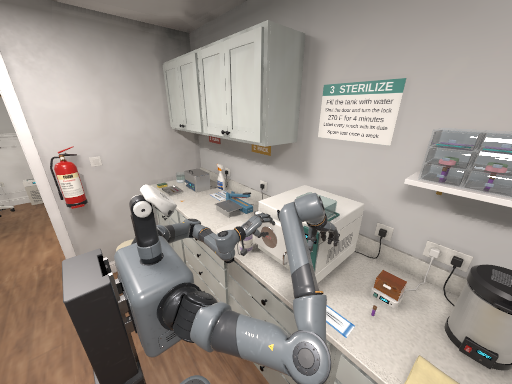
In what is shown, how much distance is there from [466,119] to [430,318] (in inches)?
32.29

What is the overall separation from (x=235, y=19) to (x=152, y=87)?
3.393ft

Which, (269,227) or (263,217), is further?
(269,227)

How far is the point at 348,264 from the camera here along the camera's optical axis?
1179 mm

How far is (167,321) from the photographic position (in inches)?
21.42

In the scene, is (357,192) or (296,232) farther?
(357,192)

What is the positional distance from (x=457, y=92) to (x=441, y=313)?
0.91 m

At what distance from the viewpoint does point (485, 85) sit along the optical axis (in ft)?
2.57

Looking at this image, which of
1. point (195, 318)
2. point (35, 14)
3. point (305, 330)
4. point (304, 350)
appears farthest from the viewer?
point (35, 14)

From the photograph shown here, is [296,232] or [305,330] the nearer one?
[305,330]

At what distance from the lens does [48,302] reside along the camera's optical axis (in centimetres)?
199.8

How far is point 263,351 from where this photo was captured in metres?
0.45

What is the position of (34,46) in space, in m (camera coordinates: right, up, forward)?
(-1.625, 1.067, 1.554)

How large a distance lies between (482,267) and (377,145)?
644 mm

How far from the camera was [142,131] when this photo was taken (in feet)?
7.12

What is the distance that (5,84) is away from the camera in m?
1.50

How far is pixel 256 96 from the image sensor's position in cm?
122.4

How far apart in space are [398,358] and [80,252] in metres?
2.63

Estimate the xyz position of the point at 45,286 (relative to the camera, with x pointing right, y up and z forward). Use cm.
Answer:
(-216.1, -97.0, 217.5)

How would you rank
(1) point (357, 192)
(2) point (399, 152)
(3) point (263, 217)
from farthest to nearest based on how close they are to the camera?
(1) point (357, 192) → (2) point (399, 152) → (3) point (263, 217)

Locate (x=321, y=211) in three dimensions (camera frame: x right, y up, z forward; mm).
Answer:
(180, -54, 583)

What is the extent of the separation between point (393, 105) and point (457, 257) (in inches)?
29.51

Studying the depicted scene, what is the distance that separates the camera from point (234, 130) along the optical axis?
1459 millimetres
